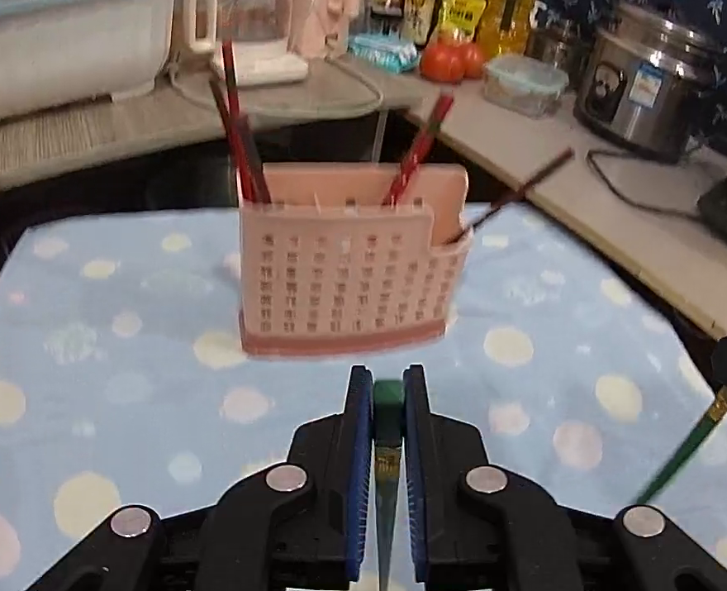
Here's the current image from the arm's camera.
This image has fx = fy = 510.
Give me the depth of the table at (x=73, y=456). Approximately 317 mm.
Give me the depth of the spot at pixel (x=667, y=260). Approximately 568 mm.
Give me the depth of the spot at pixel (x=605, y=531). Approximately 70 mm.
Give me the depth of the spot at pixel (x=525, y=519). Approximately 69 mm.
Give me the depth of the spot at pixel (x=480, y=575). Approximately 69 mm.
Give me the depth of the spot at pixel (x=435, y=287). Approximately 425 mm.
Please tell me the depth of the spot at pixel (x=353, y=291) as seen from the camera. Approximately 396 mm.
